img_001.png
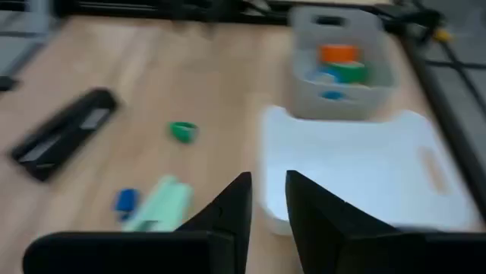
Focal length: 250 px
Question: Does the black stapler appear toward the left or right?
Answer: Left

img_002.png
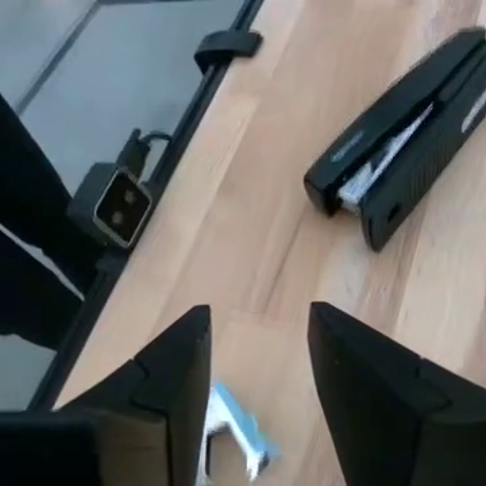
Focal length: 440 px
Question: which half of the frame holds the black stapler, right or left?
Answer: Right

